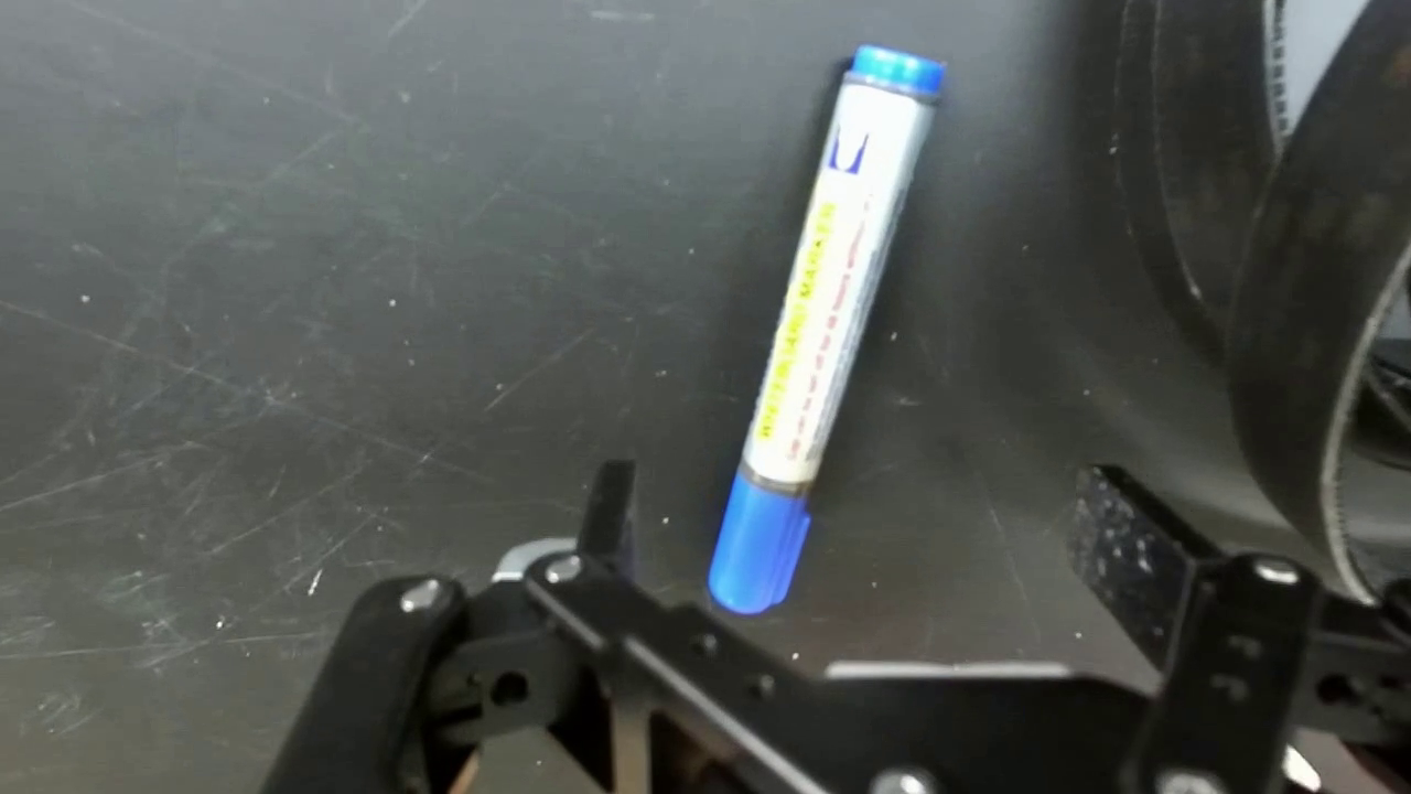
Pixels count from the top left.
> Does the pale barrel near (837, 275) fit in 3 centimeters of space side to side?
Yep.
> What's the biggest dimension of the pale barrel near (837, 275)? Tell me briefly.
around 12.9 centimeters
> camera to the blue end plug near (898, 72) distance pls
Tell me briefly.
Estimated at 14.6 centimeters.
